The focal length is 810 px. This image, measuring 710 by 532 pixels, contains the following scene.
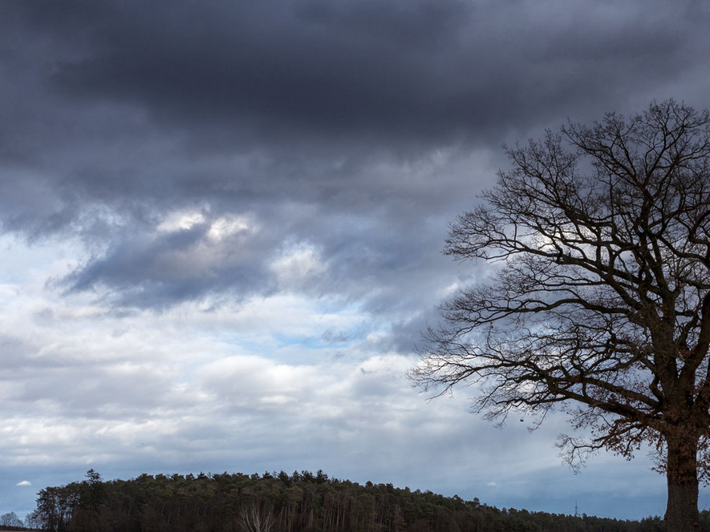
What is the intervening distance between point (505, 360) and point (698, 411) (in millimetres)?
5966

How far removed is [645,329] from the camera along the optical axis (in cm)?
2313

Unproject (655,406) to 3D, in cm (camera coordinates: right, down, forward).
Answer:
(935, 438, 2414)

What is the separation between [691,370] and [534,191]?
7.70 metres

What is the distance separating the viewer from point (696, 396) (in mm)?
23115

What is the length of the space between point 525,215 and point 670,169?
487 centimetres

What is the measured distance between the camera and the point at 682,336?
23.8m

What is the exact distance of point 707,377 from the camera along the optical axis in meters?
22.8

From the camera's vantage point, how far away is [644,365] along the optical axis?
23634mm

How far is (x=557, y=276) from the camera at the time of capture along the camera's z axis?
86.6 feet

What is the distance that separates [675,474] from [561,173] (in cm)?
1030

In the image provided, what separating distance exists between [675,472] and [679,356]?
11.4 ft

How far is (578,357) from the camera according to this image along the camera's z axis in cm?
2438

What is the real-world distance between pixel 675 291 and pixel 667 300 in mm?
506

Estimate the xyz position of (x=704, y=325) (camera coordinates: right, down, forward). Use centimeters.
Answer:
(1080, 184, 2389)

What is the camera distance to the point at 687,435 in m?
21.8

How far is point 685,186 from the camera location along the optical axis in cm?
2520

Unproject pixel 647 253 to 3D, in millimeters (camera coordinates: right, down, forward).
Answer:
(9622, -408, 25745)
